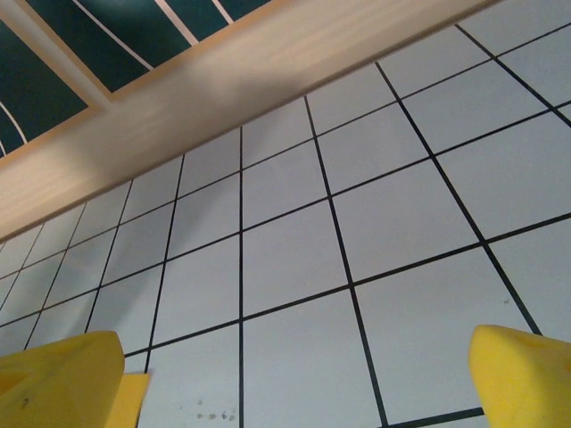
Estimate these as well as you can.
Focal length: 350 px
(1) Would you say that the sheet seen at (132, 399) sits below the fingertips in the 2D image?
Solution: Yes.
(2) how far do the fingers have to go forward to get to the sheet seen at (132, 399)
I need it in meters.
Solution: 0.132 m more.
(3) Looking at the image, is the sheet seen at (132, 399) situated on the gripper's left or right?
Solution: I'd say left.
